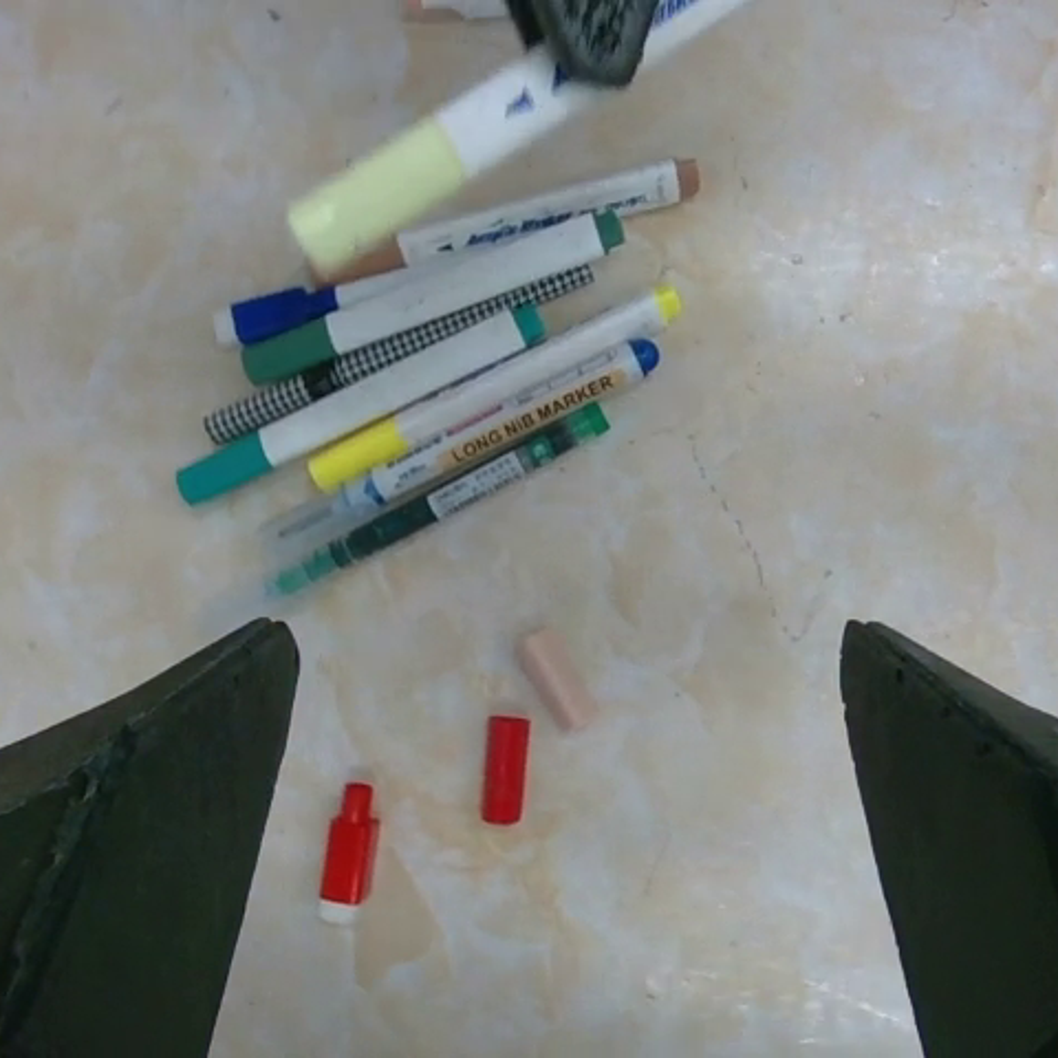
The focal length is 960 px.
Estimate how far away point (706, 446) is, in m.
0.286
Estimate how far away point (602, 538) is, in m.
0.287
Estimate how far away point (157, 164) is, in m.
0.312
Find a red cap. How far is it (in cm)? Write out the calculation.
Pixel: (505, 743)
Edges: (501, 822), (509, 717)
Apparent size = √((509 − 501)² + (822 − 717)²) = 105 px
Physical size ≈ 3.1 cm
Distance = focal length × physical size / apparent size = 960 × 3.1 / 105 = 28.3 cm
